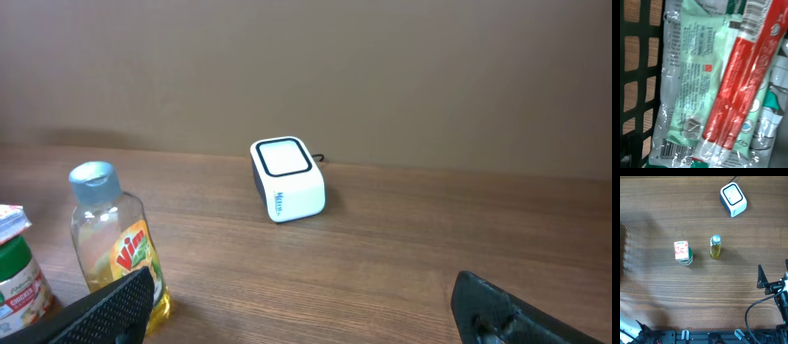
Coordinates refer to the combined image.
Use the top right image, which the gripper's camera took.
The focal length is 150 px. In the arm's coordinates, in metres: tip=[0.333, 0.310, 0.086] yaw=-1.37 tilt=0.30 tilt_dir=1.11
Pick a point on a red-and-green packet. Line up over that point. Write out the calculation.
Red-and-green packet: pixel (735, 94)
Spot straight below the gripper: (728, 118)
Error right in the picture: about 0.004 m
Error up in the picture: about 0.021 m
Picture right, in the arm's axes = (cos(yaw), sin(yaw)) = (cos(-1.37), sin(-1.37)) = (0.199, -0.980)
Picture up, in the arm's axes = (-sin(yaw), cos(yaw)) = (0.980, 0.199)
Move = error right * picture right + error up * picture up = 0.004 * (0.199, -0.980) + 0.021 * (0.980, 0.199) = (0.021, 0.000) m
Target = tip + move = (0.333, 0.310) + (0.021, 0.000) = (0.354, 0.310) m
Distance to move = sqrt(0.021^2 + 0.000^2) = 0.021 m
Lined up to begin with (within 0.02 m)? 0.021 >= 0.02, so no
